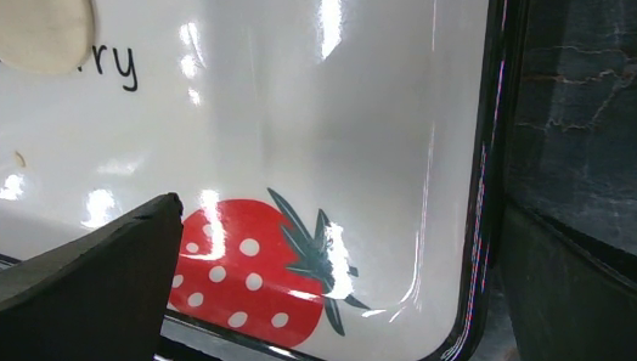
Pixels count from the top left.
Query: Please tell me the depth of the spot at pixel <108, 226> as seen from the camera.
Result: 11.9 cm
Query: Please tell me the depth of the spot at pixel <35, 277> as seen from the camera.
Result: 8.9 cm
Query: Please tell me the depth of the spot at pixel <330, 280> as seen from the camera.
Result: 18.9 cm
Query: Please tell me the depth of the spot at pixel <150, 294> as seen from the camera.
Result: 12.9 cm
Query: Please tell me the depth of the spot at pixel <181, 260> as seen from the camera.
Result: 21.7 cm
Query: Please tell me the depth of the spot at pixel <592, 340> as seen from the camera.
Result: 8.9 cm
